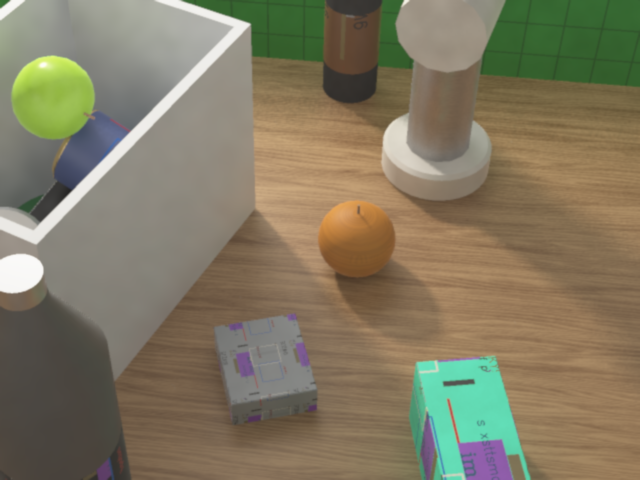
### the camera and the surface at (71,21) less than 49 centimetres apart?
no

### Please tell me the depth of the surface at (130,294) as seen from the camera. Use cm. Reply in plain English.
Depth: 96.9 centimetres.

### Camera distance of the box @ (265,369)? Use cm. Reply in plain English.
Somewhere near 97.6 centimetres.

### Let me know the depth of the surface at (170,74). Use cm. Reply in plain English.
About 107.1 centimetres from the camera.

### In this picture, how far from the camera is the surface at (267,142)? Use cm. Reply in plain English.
It's 122.3 centimetres away.

### camera to the surface at (159,60) distance pls
Use cm. Reply in plain English.
The camera is 106.6 centimetres from the surface at (159,60).

